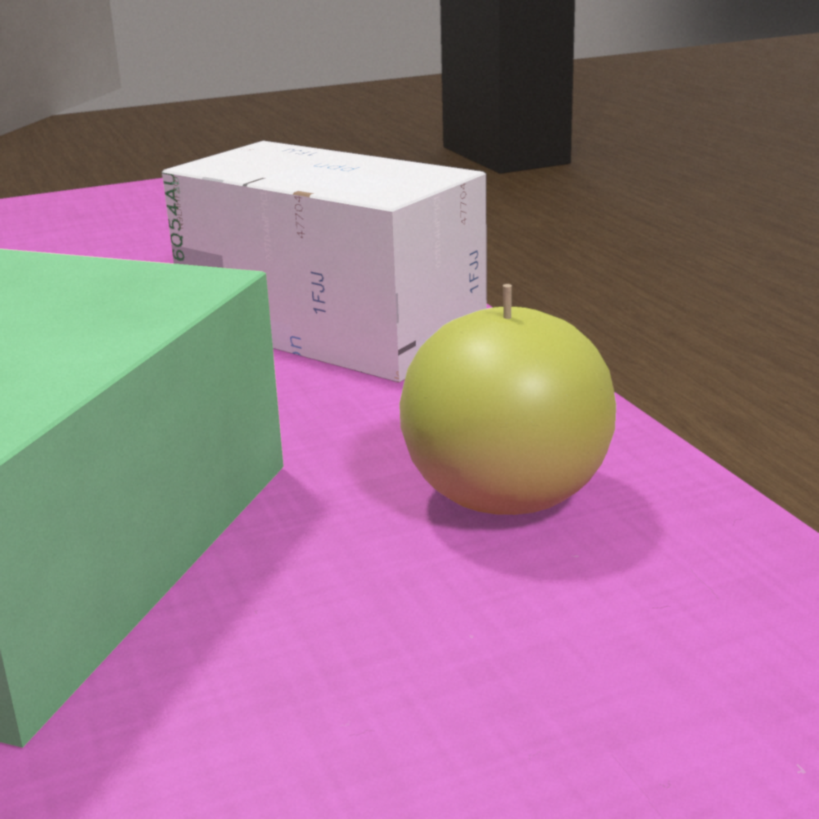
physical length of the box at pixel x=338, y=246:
5.5in
